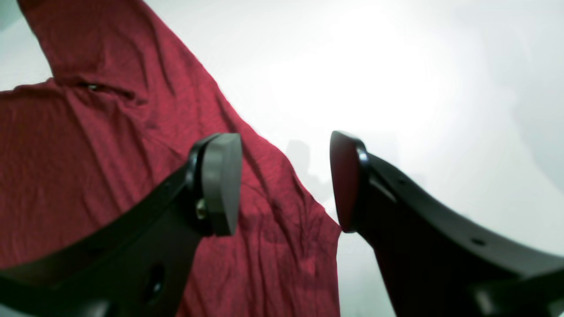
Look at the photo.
Input: Find the depth of the T-shirt seen at (88, 154). Round it.
Output: 0.25 m
Input: Find the depth of the spot at pixel (149, 155). Round it.
Output: 0.24 m
Input: Find the depth of the spot at pixel (119, 187). Round it.
Output: 0.23 m
Input: Find the depth of the spot at pixel (443, 122). Round it.
Output: 0.23 m
